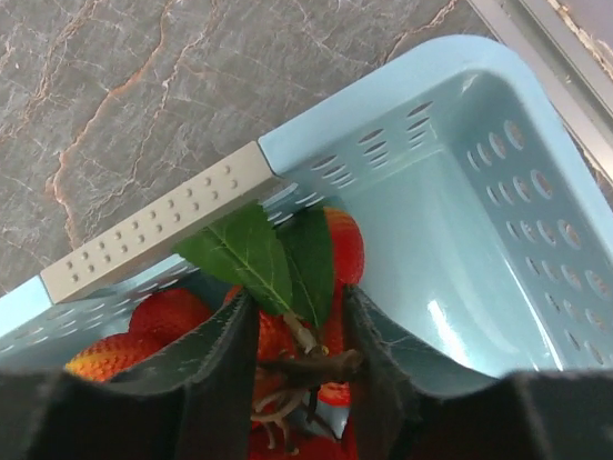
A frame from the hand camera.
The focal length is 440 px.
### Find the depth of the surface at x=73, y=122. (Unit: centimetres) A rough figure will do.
Somewhere near 22 centimetres.

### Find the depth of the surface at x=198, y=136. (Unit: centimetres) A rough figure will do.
Somewhere near 21 centimetres.

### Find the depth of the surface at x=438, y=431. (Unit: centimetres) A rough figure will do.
Somewhere near 5 centimetres.

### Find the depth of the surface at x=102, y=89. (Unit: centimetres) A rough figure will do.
Somewhere near 22 centimetres.

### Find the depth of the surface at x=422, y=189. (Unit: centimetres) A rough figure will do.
Somewhere near 18 centimetres.

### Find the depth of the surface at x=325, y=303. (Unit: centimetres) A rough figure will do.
Somewhere near 13 centimetres.

